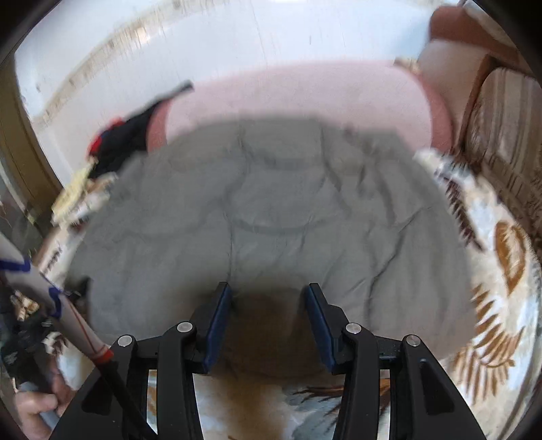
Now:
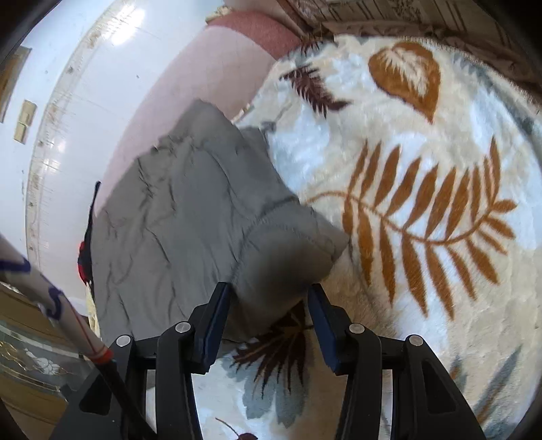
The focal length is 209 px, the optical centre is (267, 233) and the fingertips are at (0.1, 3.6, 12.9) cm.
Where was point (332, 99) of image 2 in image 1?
[476, 236]
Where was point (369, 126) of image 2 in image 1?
[488, 276]
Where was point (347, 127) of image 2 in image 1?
[478, 265]
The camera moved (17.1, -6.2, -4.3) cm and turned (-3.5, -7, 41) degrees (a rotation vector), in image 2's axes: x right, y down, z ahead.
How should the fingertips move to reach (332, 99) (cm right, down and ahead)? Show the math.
Match in image 1: (476, 236)
Lens distortion: too large to triangulate
Depth by eye ~ 19.2 cm
Right of the camera ~ 7.3 cm
Down from the camera ~ -15.2 cm
Offset = (right, down, depth) - fingertips = (7.3, -15.2, 19.2) - (0.1, 3.6, 12.9) = (7.2, -18.8, 6.3) cm
Is that point where the fingertips would close? no
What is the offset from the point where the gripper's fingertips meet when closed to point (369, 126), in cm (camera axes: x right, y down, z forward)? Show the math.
Match in image 1: (488, 276)
Lens distortion: too large to triangulate
Depth by eye ~ 15.4 cm
Right of the camera ~ 9.2 cm
Down from the camera ~ -9.7 cm
Offset = (right, down, depth) - fingertips = (9.2, -9.7, 15.4) - (0.1, 3.6, 12.9) = (9.1, -13.3, 2.5) cm
Is that point where the fingertips would close? no
